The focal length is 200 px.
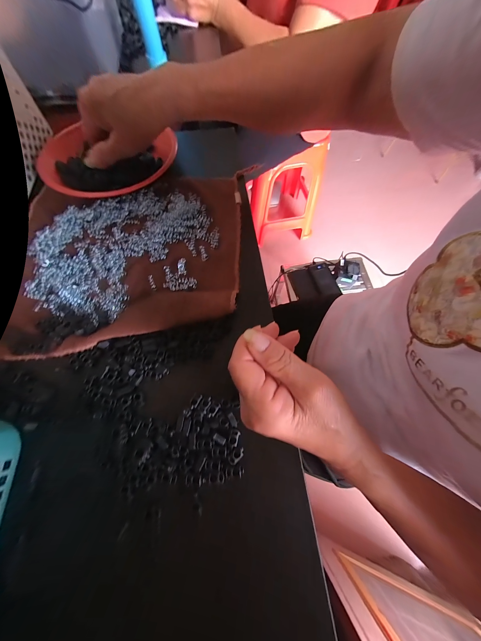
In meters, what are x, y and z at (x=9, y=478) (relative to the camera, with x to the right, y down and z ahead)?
(-0.189, 0.130, 0.167)

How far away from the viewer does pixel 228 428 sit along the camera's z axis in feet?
0.623

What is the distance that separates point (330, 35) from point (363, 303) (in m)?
0.301

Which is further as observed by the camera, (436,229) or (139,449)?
(436,229)

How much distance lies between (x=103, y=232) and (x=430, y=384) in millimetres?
410

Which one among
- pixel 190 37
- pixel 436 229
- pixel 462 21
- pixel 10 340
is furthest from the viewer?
pixel 436 229

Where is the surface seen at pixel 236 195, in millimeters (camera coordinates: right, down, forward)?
(-6, -184, 300)

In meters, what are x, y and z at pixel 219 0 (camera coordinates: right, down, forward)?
(-0.051, -0.785, 0.501)

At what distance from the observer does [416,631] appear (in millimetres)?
432

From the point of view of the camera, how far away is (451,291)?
0.177m

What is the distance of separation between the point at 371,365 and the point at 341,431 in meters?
0.152

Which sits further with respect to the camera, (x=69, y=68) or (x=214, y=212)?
(x=69, y=68)

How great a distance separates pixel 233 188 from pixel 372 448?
1.139 feet

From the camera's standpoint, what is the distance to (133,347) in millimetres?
217

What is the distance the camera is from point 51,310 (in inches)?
8.99

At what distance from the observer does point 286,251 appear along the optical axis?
1.229 metres

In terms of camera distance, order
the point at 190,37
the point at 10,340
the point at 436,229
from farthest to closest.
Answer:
the point at 436,229, the point at 190,37, the point at 10,340

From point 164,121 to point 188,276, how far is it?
0.180 m

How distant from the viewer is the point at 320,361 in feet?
1.030

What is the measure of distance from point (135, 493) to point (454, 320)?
0.307 meters

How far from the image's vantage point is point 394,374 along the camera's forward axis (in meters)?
0.234

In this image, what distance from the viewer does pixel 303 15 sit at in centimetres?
46.2

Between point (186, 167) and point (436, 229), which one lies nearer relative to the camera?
point (186, 167)
